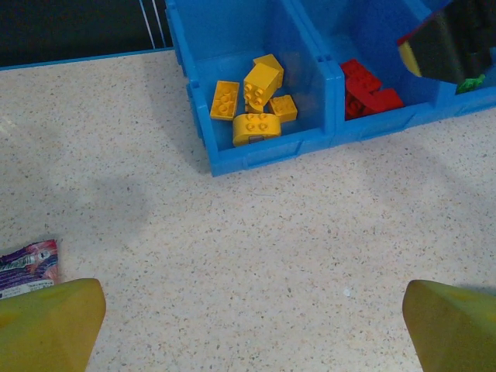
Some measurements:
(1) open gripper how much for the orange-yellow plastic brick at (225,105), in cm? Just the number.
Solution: 3.4
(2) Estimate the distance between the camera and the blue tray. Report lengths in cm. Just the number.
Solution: 35.2
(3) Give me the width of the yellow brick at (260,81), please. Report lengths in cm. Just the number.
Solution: 4.6
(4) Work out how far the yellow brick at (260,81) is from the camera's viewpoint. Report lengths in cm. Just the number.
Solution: 38.3
